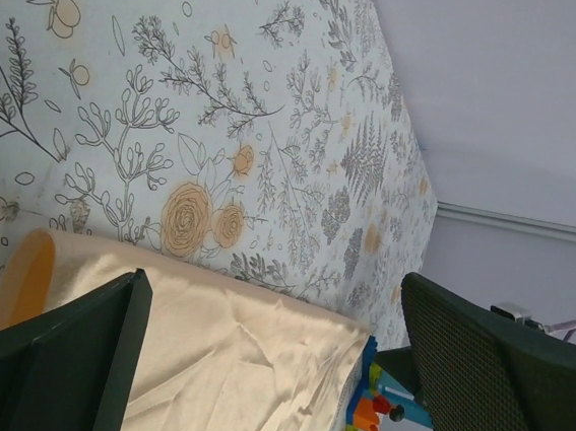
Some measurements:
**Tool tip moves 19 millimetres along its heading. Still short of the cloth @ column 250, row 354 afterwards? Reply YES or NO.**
YES

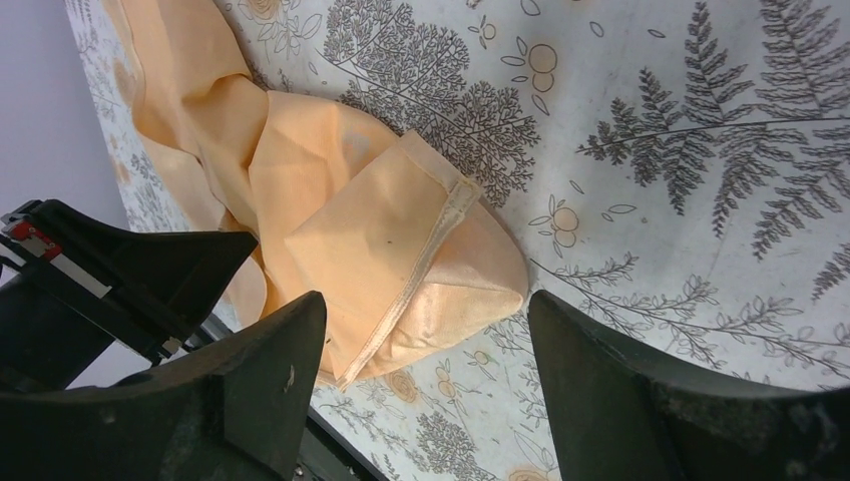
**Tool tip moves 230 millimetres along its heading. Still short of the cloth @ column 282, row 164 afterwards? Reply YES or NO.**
NO

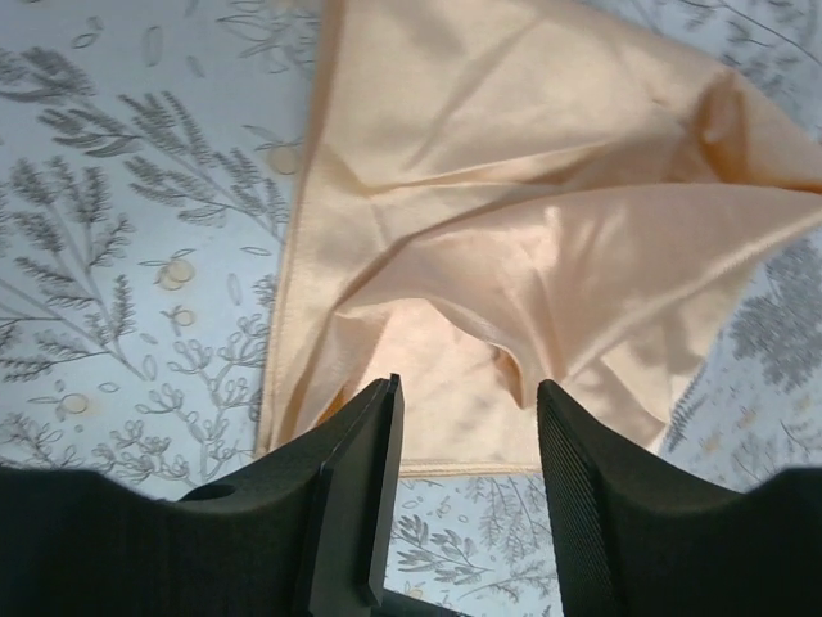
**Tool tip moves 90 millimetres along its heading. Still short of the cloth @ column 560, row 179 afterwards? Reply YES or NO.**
YES

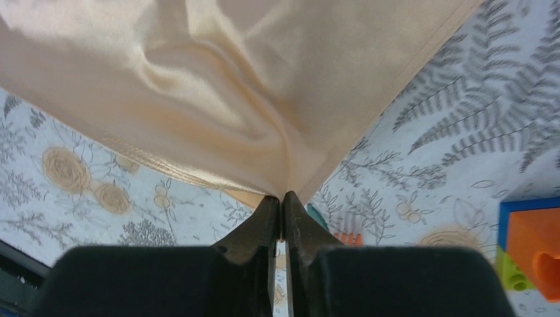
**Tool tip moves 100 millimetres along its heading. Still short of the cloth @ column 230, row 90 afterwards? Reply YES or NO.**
NO

